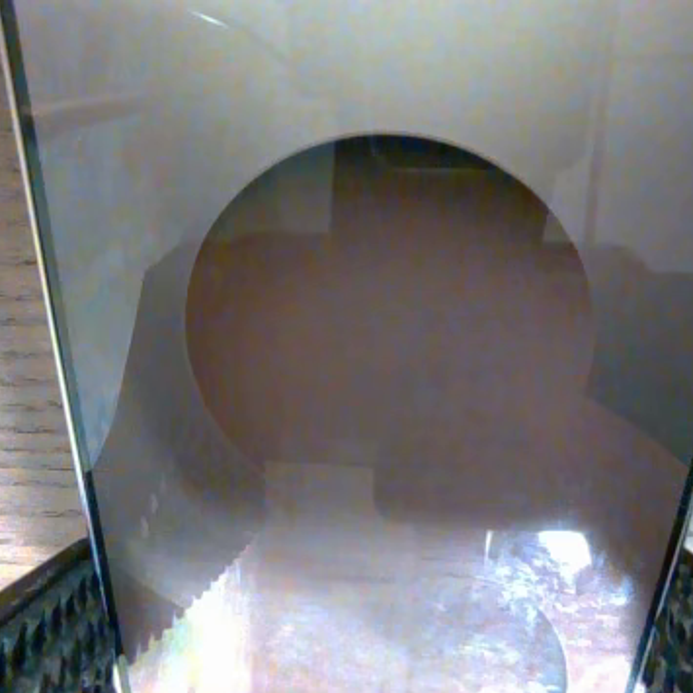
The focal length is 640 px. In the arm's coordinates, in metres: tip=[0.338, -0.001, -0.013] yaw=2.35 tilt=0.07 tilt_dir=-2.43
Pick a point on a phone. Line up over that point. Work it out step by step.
Phone: at (405, 213)
Going straight down, the gripper lands at: (388, 576)
Offset right in the image: about 0.002 m
Offset up in the image: about 0.054 m
Image right, in the arm's axes = (cos(yaw), sin(yaw)) = (cos(2.35), sin(2.35)) = (-0.703, 0.711)
Image up, in the arm's axes = (-sin(yaw), cos(yaw)) = (-0.711, -0.703)
Move = offset right * image right + offset up * image up = 0.002 * (-0.703, 0.711) + 0.054 * (-0.711, -0.703) = (-0.040, -0.037) m
Goal = tip + move = (0.338, -0.001) + (-0.040, -0.037) = (0.298, -0.038) m
Length of the move = sqrt((-0.040)^2 + (-0.037)^2) = 0.054 m
Lined up before the move (within 0.02 m)? 0.054 >= 0.02, so no
